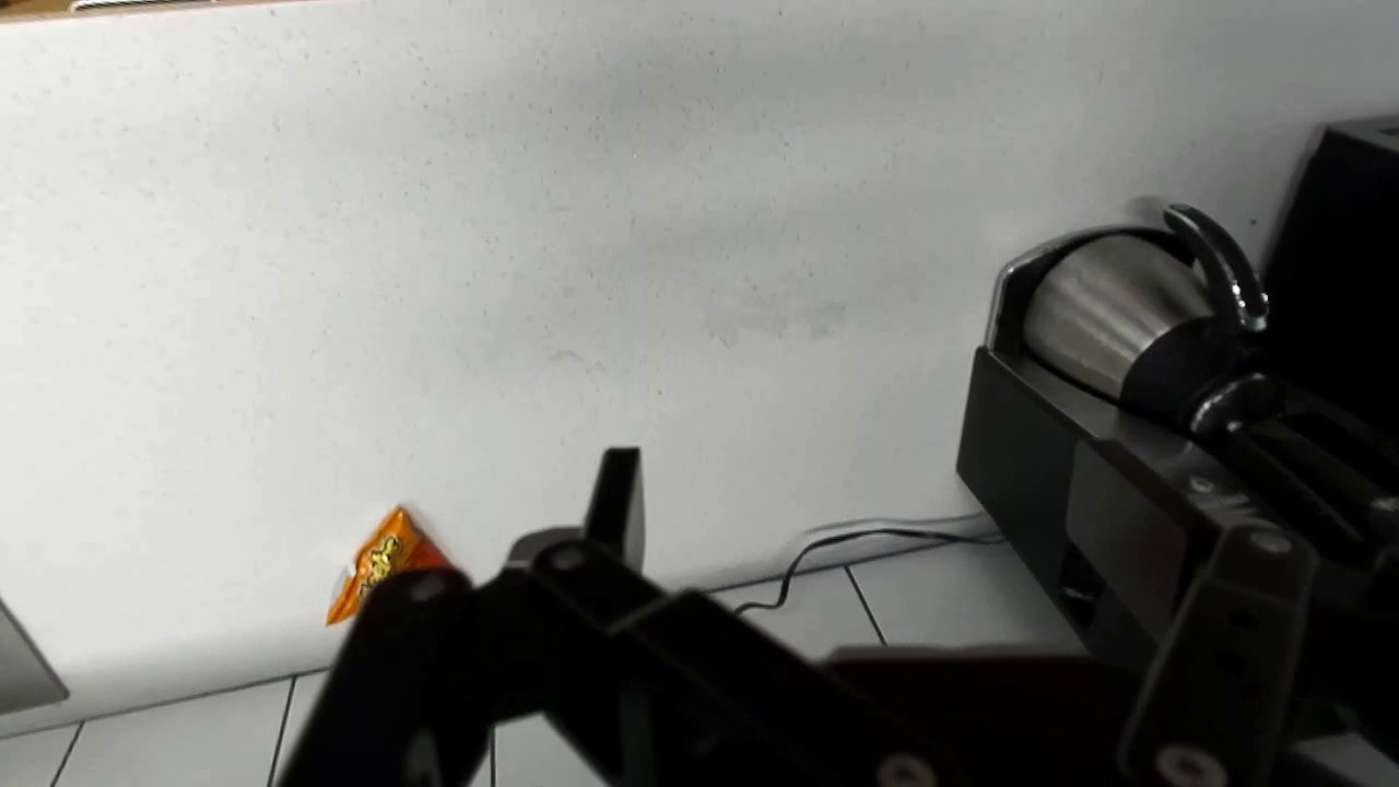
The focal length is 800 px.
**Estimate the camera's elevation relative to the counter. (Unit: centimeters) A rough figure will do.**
61

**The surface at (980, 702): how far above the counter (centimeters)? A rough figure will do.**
57

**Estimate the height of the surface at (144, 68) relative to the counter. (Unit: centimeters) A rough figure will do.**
0

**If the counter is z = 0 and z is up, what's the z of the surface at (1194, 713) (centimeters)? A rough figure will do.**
58

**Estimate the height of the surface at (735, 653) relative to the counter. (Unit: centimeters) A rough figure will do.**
56

